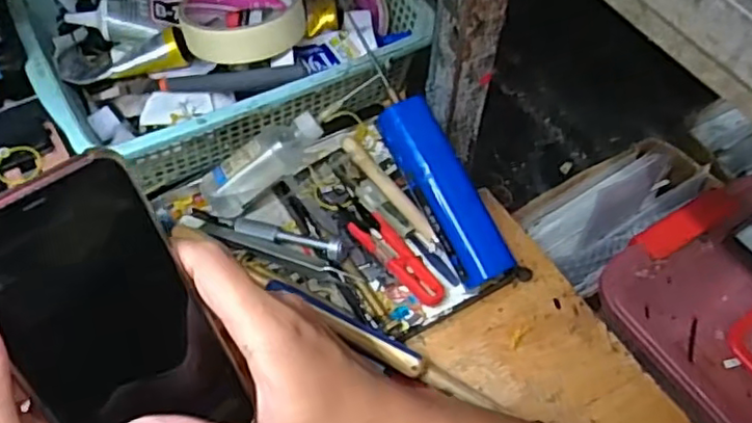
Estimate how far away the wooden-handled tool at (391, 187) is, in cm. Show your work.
Opposite edges: (344, 139), (438, 244)
Actual span across the line of sight ≈ 10.2 cm
Span in the image = √((438 - 344)² + (244 - 139)²) = 141 px
Focal length ≈ 670 px
Depth = focal length · actual span / span in the image = 670 · 10.2 / 141 = 48.5 cm
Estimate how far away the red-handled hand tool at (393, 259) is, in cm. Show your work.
Opposite edges: (342, 208), (442, 303)
Actual span across the line of sight ≈ 9.6 cm
Span in the image = √((442 - 342)² + (303 - 208)²) = 138 px
Depth = focal length · actual span / span in the image = 670 · 9.6 / 138 = 46.6 cm
